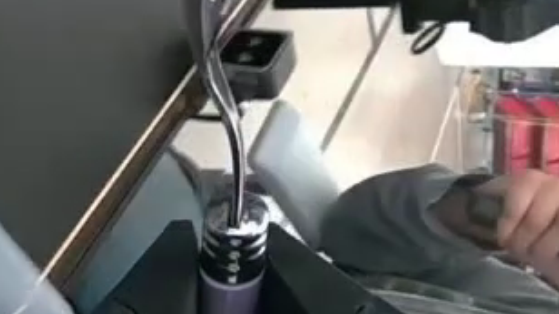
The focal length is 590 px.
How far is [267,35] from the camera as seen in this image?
412mm

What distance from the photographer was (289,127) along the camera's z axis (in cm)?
73.2

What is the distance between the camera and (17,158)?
0.926 feet

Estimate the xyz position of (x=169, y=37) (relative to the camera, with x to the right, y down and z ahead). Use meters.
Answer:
(-0.076, -0.082, 0.396)

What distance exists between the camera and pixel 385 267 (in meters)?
0.699

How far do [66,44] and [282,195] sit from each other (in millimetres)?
467

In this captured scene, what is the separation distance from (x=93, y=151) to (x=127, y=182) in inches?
1.51

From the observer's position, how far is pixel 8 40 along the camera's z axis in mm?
267

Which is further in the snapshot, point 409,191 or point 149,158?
point 409,191

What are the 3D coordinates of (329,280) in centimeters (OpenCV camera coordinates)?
(0.6, 1.7, 8.2)

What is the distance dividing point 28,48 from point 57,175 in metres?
0.073

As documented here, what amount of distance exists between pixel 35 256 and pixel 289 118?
0.464 meters

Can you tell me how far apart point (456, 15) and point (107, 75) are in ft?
1.911

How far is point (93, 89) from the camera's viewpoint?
0.329 metres

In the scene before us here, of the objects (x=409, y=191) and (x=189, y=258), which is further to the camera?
(x=409, y=191)

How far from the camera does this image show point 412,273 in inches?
26.77

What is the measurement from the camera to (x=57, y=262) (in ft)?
1.044

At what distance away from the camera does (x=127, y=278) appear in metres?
0.077

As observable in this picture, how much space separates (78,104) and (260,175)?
40.8cm

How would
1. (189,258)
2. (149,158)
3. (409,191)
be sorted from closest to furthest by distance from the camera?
(189,258) → (149,158) → (409,191)

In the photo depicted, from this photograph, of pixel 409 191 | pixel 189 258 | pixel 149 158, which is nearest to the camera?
pixel 189 258

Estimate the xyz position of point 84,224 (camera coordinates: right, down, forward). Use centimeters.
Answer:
(-11.5, 4.0, 33.5)
